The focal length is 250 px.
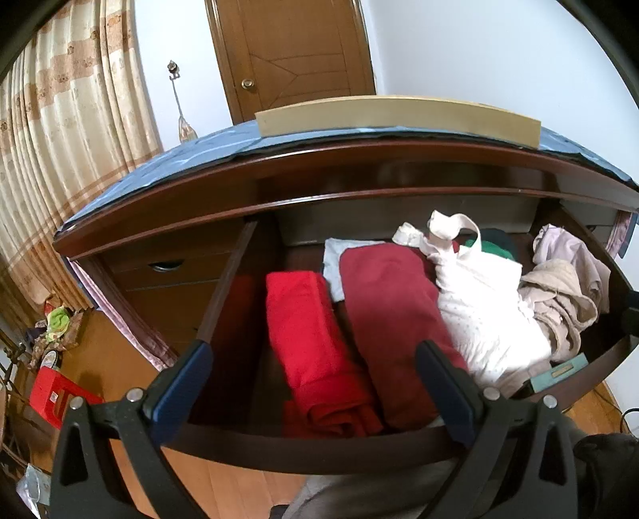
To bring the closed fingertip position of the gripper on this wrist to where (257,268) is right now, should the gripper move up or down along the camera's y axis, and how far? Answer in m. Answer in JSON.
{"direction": "up", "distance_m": 0.038}

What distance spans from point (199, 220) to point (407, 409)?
0.235 metres

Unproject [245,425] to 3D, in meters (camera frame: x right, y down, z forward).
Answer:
(-0.050, 0.117, 0.153)

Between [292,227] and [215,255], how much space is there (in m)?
0.103

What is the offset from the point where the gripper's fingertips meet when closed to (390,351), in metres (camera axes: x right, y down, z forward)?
(0.048, 0.013, 0.007)

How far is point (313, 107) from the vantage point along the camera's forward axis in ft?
0.662

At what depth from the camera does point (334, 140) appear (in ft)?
0.566

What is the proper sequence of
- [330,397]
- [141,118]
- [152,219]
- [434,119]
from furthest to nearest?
[141,118]
[152,219]
[434,119]
[330,397]

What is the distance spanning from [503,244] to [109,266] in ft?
1.888

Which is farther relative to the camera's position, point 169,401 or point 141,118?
point 141,118

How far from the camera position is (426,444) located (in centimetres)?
7.5

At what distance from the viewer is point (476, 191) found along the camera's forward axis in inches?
7.16

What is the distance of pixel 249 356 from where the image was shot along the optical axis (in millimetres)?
183

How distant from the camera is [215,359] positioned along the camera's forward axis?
13.9cm

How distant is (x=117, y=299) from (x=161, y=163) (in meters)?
0.275

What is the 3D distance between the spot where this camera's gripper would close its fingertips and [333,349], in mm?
33

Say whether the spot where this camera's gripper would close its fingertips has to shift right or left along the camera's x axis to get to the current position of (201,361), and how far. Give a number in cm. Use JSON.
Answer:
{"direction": "left", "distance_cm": 5.5}

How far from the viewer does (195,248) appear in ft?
0.928

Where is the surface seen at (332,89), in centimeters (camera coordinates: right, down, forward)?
(11.9, -106.8, 113.0)

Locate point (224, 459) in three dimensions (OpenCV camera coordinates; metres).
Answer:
(-0.041, 0.089, 0.084)

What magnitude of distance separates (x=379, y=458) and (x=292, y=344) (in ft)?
0.337

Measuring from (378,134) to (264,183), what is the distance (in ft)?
0.335

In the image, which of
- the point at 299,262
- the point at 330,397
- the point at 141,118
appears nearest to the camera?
the point at 330,397

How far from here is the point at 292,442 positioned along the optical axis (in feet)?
0.293

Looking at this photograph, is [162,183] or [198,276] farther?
[198,276]

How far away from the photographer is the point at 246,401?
0.543ft

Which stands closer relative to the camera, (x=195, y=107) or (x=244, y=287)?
(x=244, y=287)
